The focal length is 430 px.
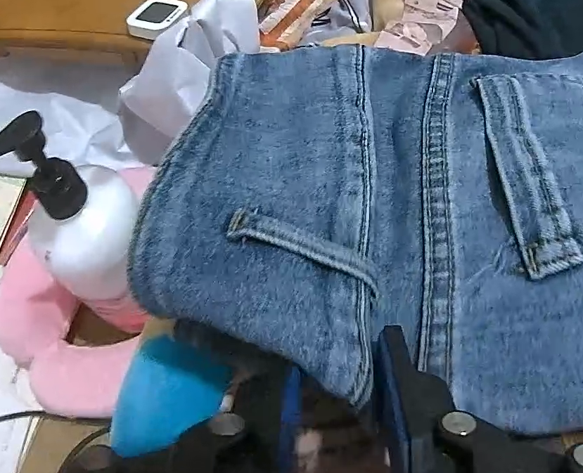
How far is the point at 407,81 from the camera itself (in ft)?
0.61

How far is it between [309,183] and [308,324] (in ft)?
0.17

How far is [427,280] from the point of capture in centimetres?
12.5

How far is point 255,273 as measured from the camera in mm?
117

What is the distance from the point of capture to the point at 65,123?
373mm

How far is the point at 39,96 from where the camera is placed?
0.38m

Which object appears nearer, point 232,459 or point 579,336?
point 232,459

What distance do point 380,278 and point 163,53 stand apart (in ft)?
0.73

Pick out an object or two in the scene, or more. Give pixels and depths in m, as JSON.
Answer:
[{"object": "white pump bottle", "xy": [84, 231], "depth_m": 0.205}]

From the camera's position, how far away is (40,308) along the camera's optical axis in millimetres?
271

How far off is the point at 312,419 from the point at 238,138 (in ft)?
0.33

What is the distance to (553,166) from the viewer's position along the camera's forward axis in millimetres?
138

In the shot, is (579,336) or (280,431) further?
(579,336)

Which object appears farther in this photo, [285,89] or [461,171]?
[285,89]

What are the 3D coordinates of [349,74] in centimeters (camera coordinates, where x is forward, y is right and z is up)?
(18.1, 2.5, 7.2)

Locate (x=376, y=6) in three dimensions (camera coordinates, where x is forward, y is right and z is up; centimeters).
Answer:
(34.1, 7.2, 20.6)

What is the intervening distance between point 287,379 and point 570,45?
32.7 cm

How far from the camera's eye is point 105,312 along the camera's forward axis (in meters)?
0.26
